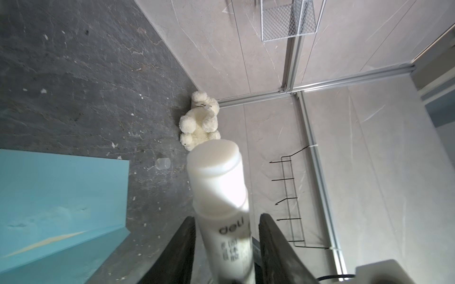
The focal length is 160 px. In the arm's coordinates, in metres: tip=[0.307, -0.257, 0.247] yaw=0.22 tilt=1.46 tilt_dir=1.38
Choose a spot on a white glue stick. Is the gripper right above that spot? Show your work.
White glue stick: pixel (219, 181)
Spot straight below the gripper: left of the picture
Gap right in the picture: about -0.047 m, ignoring height (the point only appears right of the landing spot because of the viewpoint)
Gap up in the picture: about 0.005 m
Picture right, in the arm's axes = (cos(yaw), sin(yaw)) = (cos(0.22), sin(0.22)) = (0.976, 0.218)
Picture up, in the arm's axes = (-sin(yaw), cos(yaw)) = (-0.218, 0.976)
Move = gap right * picture right + gap up * picture up = -0.047 * (0.976, 0.218) + 0.005 * (-0.218, 0.976) = (-0.047, -0.005) m
Goal = tip + move = (0.307, -0.257) + (-0.047, -0.005) = (0.260, -0.262) m
Length of the move = sqrt((-0.047)^2 + (-0.005)^2) = 0.047 m
Lined up (within 0.02 m)? 0.047 >= 0.02, so no
